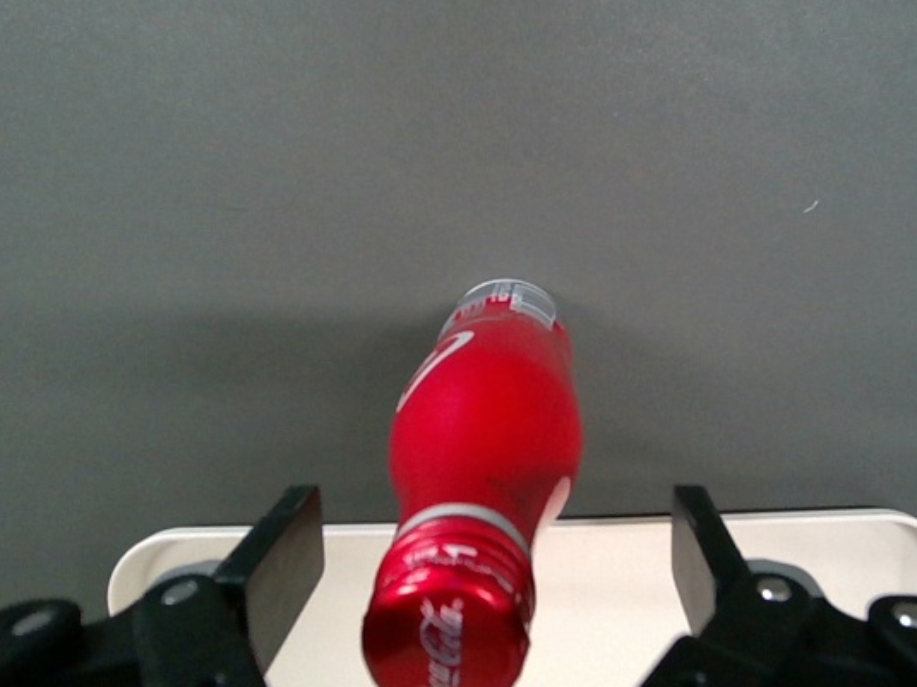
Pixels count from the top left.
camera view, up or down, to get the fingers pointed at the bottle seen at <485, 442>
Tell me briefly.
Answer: Up, in the image.
